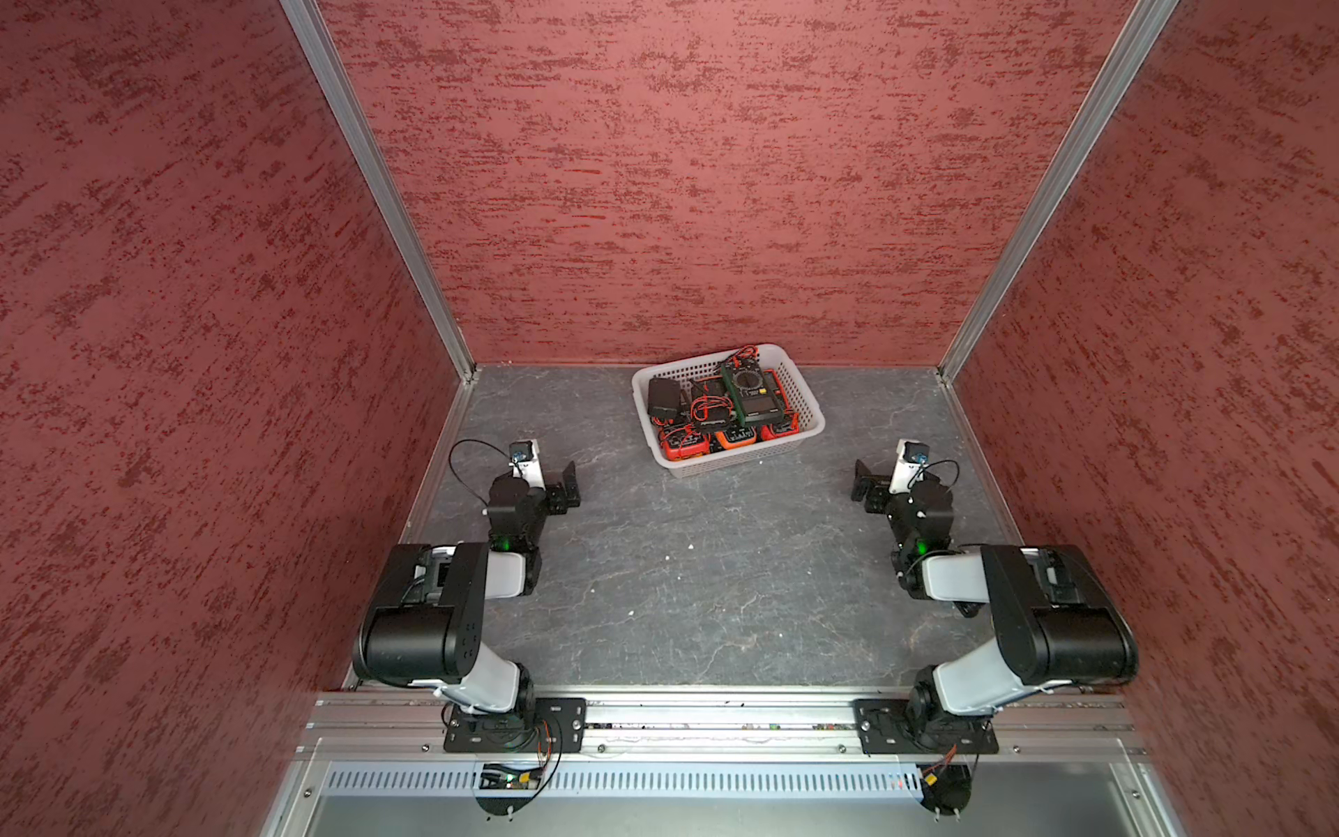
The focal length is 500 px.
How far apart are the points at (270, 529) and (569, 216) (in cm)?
69.1
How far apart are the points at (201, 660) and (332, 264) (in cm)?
56.5
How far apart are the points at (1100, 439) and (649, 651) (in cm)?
81.4
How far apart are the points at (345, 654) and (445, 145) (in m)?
0.877
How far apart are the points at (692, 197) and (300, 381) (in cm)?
70.1
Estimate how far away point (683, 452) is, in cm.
97.0
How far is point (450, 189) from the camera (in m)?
0.932
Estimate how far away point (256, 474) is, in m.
0.658
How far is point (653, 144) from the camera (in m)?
0.854
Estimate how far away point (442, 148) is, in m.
0.875
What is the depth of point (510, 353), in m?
1.251
